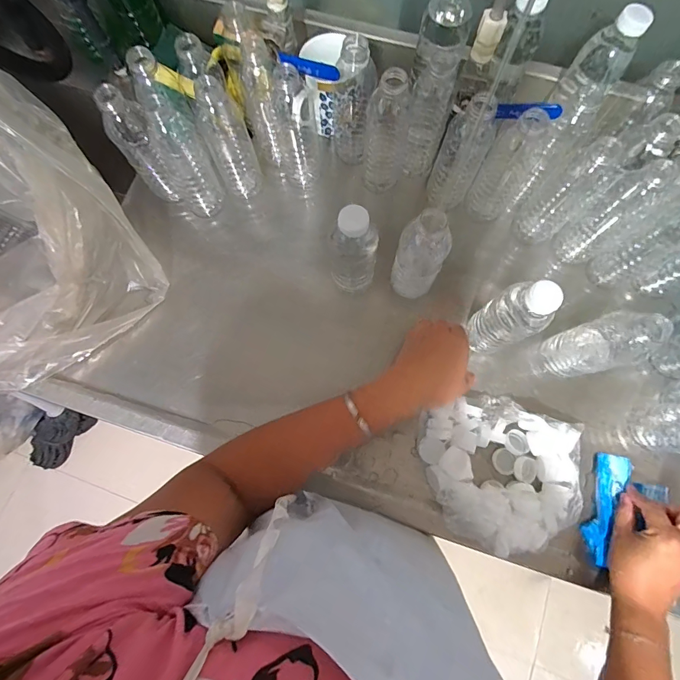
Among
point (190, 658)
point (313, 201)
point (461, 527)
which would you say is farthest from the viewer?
point (313, 201)

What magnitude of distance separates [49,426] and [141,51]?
1.30 meters

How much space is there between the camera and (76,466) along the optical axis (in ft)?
4.63

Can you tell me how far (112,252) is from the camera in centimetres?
51.2

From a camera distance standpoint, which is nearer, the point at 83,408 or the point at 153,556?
the point at 153,556

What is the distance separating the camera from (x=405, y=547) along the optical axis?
39.5 centimetres

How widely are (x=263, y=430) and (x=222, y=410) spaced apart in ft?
0.54

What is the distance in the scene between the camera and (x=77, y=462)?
1409 millimetres

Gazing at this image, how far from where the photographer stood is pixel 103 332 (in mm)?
518

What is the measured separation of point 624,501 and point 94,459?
1.64 m

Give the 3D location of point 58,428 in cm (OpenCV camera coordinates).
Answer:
(-97.4, 30.6, 130.5)

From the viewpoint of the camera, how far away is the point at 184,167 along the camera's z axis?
536 millimetres

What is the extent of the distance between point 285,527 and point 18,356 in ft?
1.42

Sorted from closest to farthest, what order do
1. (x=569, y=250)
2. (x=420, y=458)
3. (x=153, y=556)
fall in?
(x=153, y=556) < (x=420, y=458) < (x=569, y=250)

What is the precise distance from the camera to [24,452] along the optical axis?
4.491 feet

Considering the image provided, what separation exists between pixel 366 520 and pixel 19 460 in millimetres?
1510

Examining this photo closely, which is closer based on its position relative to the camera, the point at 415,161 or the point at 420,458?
the point at 420,458

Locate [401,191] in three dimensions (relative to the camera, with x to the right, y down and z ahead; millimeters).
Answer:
(114, -273, 695)

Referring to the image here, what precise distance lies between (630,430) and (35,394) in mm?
795

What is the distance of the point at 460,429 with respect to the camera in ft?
1.55

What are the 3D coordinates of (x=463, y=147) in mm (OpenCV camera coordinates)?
(160, -248, 485)

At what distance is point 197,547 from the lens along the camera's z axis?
25.8cm

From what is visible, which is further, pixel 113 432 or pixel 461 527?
pixel 113 432
